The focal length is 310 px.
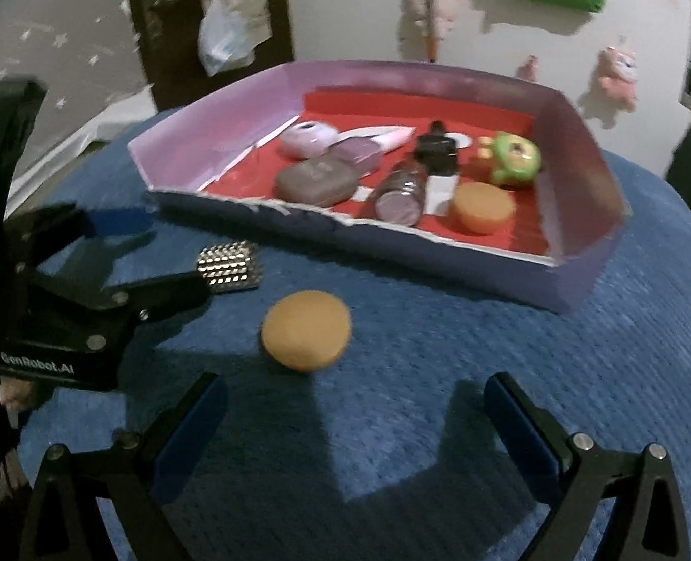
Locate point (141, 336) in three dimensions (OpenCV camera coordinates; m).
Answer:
(-0.118, 0.031, 0.150)

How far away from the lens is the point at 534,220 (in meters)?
0.176

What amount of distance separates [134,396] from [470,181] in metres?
0.258

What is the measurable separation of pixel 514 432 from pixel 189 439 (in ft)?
0.329

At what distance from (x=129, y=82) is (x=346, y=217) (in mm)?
902

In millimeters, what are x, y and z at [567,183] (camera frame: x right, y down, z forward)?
(154, -69, 170)

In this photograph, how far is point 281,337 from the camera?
0.410 ft

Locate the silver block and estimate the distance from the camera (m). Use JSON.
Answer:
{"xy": [228, 265], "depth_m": 0.150}

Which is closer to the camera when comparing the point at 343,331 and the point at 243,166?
the point at 343,331

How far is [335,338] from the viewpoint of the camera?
0.400 ft

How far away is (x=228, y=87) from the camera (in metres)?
0.256

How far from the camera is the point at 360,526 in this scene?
0.281 ft

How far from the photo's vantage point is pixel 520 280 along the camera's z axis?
0.405 ft

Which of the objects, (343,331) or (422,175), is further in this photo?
(422,175)

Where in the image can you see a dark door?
[161,26]

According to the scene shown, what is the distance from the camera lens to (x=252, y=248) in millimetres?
157

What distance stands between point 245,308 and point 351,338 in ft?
0.192

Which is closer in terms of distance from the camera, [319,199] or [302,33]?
[319,199]

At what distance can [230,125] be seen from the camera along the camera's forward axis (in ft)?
0.920
